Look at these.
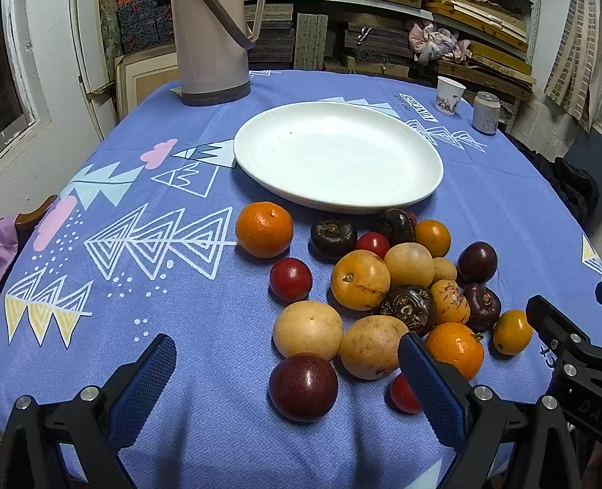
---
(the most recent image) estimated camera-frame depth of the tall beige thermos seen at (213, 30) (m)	0.381
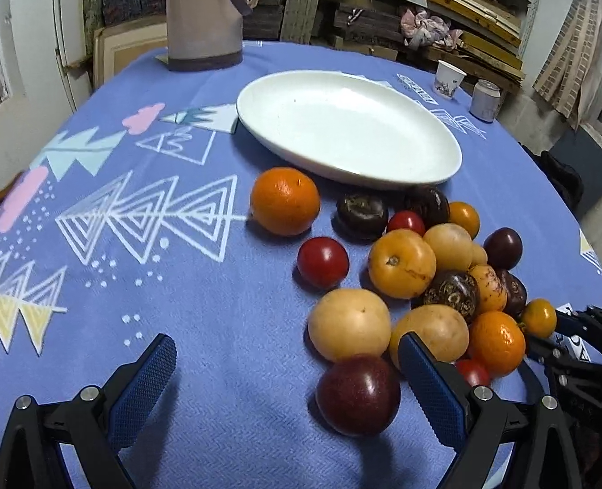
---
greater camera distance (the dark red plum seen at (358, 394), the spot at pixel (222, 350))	spot at pixel (222, 350)
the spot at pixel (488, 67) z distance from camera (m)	1.068
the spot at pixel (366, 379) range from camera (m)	0.105
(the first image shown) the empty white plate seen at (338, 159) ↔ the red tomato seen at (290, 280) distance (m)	0.203
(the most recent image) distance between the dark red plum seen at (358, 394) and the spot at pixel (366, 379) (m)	0.007
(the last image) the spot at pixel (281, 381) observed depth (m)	0.132
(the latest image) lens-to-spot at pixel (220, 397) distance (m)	0.122
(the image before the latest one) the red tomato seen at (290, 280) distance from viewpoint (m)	0.192
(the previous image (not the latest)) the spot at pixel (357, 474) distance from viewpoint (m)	0.120
